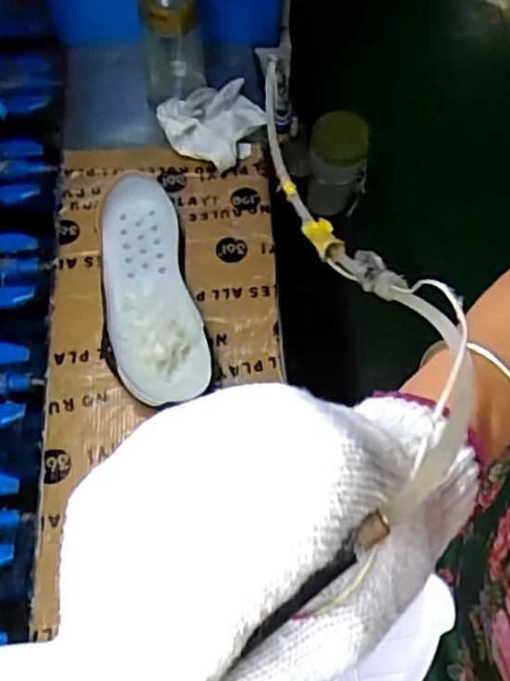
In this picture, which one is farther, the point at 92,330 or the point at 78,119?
the point at 78,119

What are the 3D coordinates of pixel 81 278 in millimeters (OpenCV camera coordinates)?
(-178, -63, 701)

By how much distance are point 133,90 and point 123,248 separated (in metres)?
0.232

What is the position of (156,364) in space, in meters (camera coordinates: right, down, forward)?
(-0.092, 0.022, 0.633)

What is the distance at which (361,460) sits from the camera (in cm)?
16.5

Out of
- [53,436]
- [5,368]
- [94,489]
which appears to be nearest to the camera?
[94,489]

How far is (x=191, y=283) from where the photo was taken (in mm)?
705

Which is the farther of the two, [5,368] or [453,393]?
[5,368]

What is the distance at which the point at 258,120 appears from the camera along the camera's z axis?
0.779 m

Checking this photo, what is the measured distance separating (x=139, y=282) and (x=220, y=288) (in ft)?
0.273

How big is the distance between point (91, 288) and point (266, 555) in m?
0.577

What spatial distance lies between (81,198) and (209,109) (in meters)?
0.173

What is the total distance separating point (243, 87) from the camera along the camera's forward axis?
79.7 cm

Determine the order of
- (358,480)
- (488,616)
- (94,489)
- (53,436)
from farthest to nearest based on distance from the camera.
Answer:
(53,436), (488,616), (94,489), (358,480)

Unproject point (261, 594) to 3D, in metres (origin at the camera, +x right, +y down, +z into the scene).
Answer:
(0.002, 0.058, 0.152)

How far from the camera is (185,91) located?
2.633 feet

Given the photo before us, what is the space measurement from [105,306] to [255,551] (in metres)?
0.538

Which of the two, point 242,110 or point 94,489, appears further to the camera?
point 242,110

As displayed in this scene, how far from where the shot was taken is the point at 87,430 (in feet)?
2.081

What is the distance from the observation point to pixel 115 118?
0.816 m

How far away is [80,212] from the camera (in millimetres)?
737

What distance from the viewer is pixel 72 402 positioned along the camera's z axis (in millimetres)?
645

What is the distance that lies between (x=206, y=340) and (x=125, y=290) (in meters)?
0.101
